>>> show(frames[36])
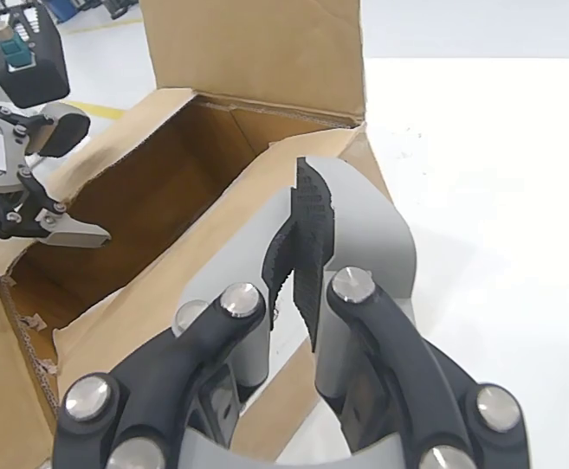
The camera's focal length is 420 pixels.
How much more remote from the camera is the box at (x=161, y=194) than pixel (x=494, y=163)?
6.7 centimetres
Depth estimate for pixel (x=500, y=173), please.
38.4 centimetres
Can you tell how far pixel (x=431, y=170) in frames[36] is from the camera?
42.4 centimetres
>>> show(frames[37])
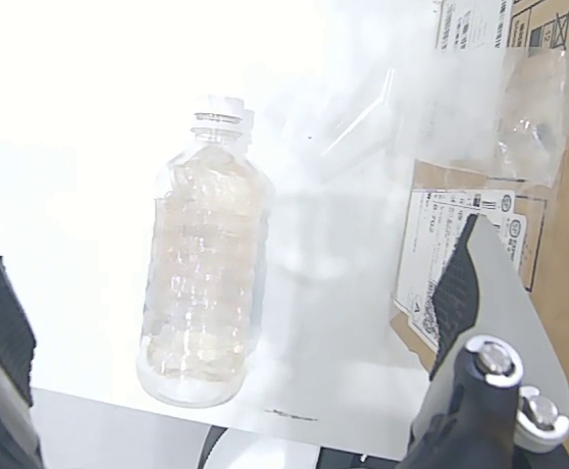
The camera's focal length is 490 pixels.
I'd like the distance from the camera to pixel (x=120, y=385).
34.0 centimetres
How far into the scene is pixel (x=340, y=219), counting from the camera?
33.2 centimetres
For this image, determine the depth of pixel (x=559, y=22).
18.8 centimetres
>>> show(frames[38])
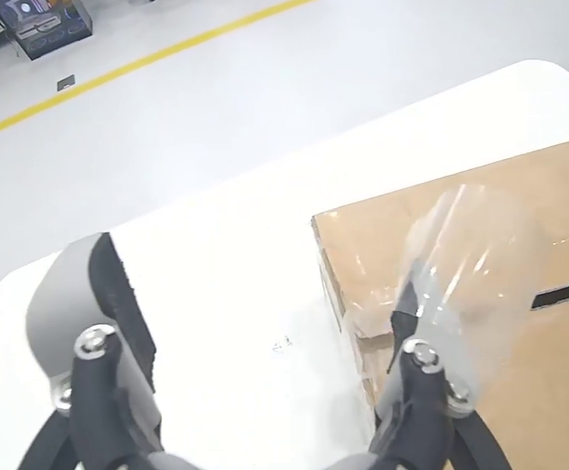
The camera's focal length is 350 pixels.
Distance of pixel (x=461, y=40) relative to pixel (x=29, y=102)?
237.7 centimetres
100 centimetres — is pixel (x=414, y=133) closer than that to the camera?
yes
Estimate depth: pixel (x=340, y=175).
52.1 centimetres
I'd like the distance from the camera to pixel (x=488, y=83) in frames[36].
46.9 centimetres
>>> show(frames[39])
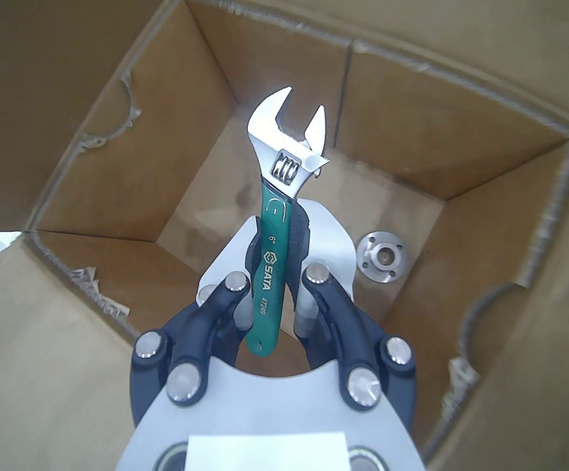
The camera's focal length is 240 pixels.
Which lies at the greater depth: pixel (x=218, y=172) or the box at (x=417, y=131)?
pixel (x=218, y=172)
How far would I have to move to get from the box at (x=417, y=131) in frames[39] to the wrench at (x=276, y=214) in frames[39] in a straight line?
14.8 centimetres
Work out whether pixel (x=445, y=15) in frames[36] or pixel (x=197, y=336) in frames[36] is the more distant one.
pixel (x=445, y=15) in frames[36]
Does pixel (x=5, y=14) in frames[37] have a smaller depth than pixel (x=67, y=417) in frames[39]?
no
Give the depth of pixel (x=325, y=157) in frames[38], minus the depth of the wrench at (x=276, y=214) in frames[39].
42.4 centimetres
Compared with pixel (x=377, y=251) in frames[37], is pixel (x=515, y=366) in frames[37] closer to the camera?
yes
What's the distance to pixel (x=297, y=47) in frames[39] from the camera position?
16.3 centimetres
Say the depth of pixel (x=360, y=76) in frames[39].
16.1 centimetres
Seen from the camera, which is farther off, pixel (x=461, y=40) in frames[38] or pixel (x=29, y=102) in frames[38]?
pixel (x=29, y=102) in frames[38]
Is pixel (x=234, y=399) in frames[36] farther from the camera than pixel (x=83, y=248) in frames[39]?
no
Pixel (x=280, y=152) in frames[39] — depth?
11.2 centimetres
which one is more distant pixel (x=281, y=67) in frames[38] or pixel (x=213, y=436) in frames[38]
pixel (x=281, y=67) in frames[38]
